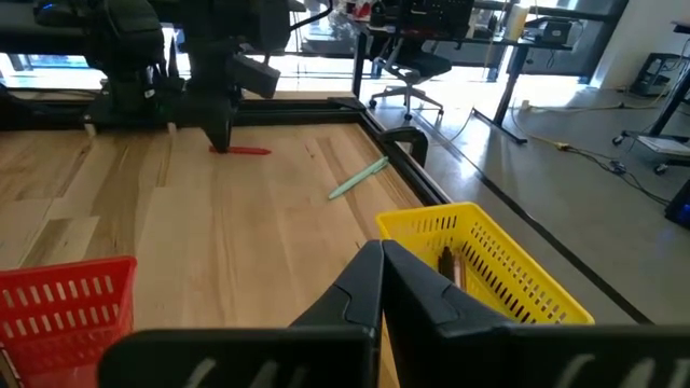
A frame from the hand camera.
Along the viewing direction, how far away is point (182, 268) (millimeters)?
316
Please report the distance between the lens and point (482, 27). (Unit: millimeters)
2534
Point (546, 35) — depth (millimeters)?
2547
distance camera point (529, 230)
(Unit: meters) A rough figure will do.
1.90
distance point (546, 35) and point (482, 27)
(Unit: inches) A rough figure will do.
19
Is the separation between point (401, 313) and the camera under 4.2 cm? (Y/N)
N
